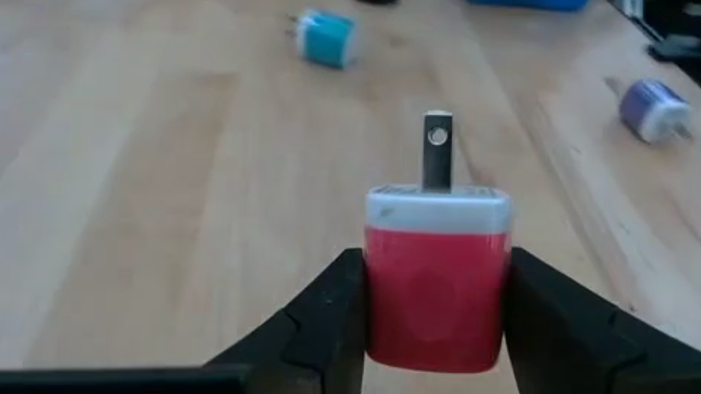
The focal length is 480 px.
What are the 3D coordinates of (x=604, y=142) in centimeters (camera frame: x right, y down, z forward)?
(16.8, -3.6, 30.7)

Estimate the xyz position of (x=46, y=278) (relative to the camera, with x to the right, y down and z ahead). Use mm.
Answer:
(-120, 32, 199)

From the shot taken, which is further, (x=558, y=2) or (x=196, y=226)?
(x=558, y=2)

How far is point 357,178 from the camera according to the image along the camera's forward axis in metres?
0.26

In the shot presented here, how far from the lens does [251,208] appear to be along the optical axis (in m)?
0.24

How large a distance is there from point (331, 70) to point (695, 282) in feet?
0.82

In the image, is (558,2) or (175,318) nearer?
(175,318)

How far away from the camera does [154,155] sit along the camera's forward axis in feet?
0.84

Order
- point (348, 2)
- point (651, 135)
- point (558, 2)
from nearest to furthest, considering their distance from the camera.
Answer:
point (651, 135), point (348, 2), point (558, 2)

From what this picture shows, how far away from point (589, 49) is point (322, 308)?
423 millimetres

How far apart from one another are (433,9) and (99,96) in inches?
11.35

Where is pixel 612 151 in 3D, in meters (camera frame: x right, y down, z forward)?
(0.170, -0.030, 0.301)

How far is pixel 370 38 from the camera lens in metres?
0.38

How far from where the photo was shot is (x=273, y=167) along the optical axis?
0.26 m

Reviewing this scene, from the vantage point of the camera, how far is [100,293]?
197 mm

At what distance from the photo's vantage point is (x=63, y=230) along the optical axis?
8.55 inches

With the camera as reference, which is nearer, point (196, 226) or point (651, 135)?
point (196, 226)

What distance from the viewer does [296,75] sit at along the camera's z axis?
0.33 metres

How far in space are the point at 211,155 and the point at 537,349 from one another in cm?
21.4

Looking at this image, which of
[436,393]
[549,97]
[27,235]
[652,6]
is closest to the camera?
[436,393]

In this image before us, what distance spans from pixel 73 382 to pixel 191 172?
8.80 inches

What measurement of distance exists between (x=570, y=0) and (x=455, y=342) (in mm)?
475

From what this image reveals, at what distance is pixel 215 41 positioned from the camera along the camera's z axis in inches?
13.80
